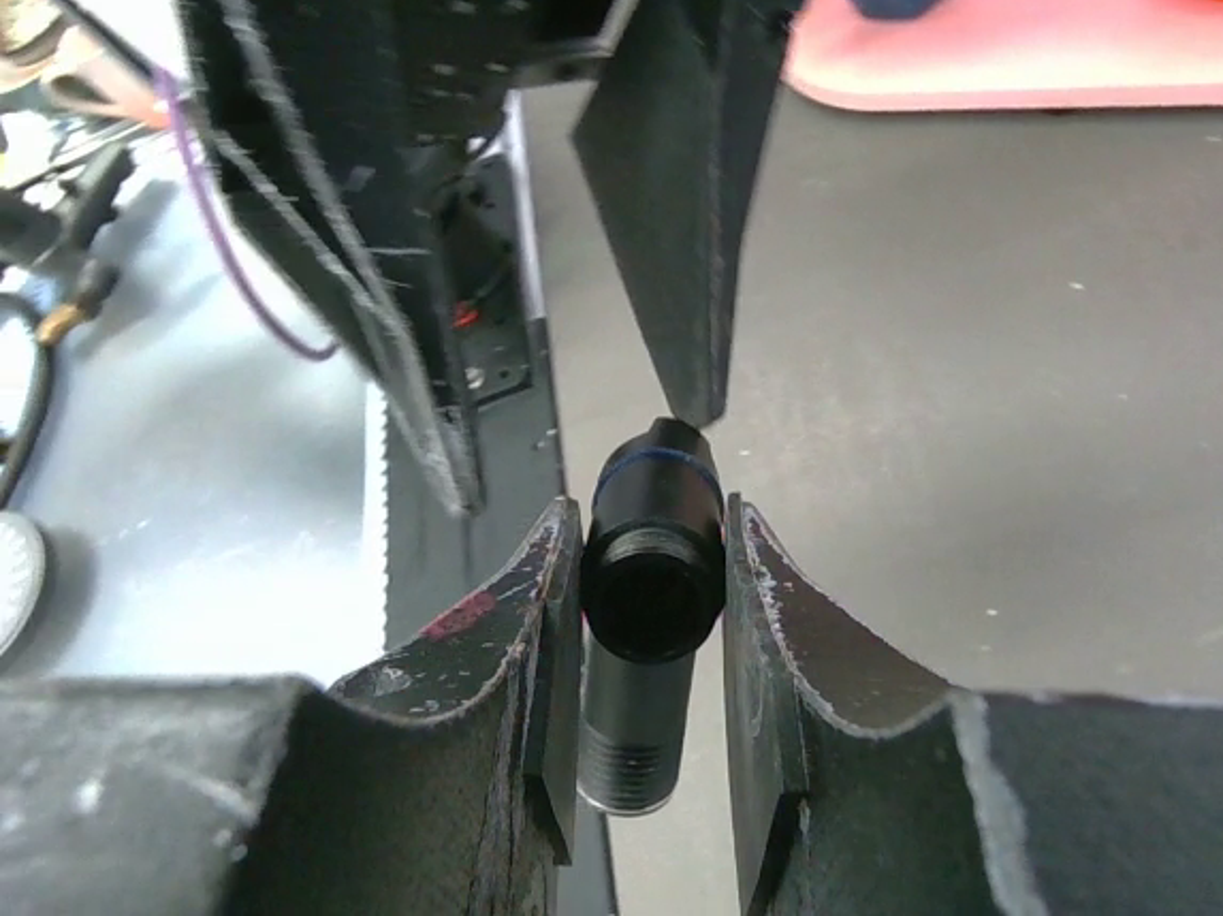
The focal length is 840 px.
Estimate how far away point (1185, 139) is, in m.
0.425
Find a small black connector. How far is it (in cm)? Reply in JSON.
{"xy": [652, 573], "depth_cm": 12.4}
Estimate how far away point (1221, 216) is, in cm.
40.2
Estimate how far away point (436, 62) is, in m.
0.152
